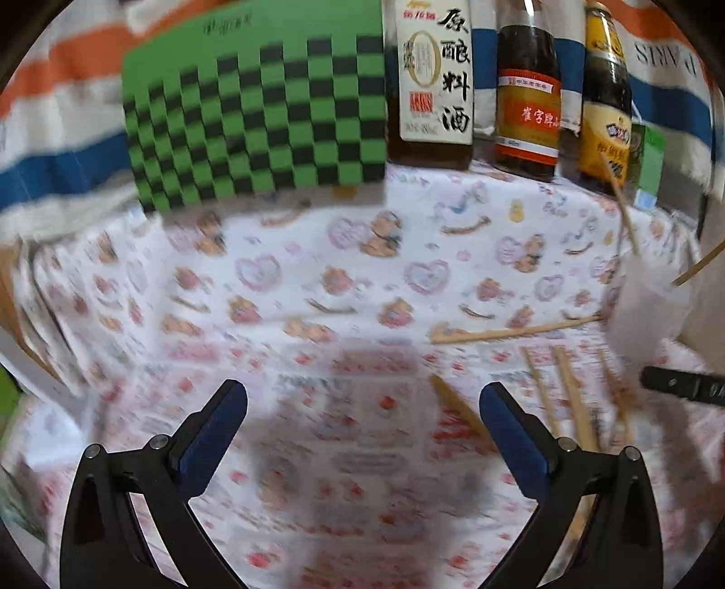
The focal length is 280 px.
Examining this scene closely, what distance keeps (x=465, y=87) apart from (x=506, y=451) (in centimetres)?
23.0

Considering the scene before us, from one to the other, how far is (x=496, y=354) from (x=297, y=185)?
0.703 ft

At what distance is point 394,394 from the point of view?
202 millimetres

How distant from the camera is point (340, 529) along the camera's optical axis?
117mm

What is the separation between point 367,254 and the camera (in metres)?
0.205

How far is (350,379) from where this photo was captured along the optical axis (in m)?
0.216

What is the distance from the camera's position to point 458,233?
7.74 inches

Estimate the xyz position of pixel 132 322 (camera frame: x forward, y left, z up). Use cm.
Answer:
(22.5, 24.5, -2.2)

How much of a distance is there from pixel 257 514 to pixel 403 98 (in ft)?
0.970

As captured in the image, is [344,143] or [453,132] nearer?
[344,143]

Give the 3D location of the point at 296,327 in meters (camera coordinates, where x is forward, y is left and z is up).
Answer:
(0.243, 0.058, -0.023)

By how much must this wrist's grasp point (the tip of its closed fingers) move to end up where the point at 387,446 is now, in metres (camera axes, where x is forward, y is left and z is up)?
(0.034, -0.017, -0.060)

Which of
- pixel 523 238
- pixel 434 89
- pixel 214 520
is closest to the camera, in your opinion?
pixel 214 520

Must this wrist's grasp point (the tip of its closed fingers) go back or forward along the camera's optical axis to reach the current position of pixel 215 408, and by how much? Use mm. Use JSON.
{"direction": "back", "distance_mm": 49}

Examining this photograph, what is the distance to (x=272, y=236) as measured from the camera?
0.191m

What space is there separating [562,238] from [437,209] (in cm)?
12.8

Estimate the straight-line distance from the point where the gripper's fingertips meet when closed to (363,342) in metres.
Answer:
0.121

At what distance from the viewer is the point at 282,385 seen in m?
0.210

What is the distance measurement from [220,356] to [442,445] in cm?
20.4

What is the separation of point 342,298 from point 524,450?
180 mm

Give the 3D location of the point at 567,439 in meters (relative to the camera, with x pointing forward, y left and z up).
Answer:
(0.062, -0.065, -0.043)

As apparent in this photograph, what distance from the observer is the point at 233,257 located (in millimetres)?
198

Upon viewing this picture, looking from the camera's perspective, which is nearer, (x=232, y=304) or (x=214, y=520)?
(x=214, y=520)

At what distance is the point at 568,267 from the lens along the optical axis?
216mm

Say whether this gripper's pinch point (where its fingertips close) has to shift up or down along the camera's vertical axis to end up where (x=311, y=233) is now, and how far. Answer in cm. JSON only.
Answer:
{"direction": "up", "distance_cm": 8.4}

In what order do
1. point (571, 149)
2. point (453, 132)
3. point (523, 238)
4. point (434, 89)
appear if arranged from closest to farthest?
point (434, 89)
point (453, 132)
point (523, 238)
point (571, 149)
